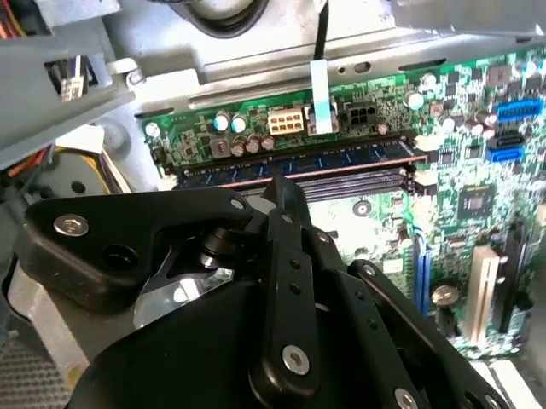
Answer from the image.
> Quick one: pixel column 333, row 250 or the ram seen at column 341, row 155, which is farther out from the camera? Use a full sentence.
Of the two, the ram seen at column 341, row 155 and pixel column 333, row 250, the farther is the ram seen at column 341, row 155.
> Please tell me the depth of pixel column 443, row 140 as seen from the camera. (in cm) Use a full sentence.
The distance from the camera to pixel column 443, row 140 is 19.5 centimeters.
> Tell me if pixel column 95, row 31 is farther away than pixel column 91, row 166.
no
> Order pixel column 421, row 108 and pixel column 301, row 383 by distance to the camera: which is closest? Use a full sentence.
Of pixel column 421, row 108 and pixel column 301, row 383, the camera is closer to pixel column 301, row 383.
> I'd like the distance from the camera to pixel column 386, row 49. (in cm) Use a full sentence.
From the lens, pixel column 386, row 49 is about 18.4 centimeters away.
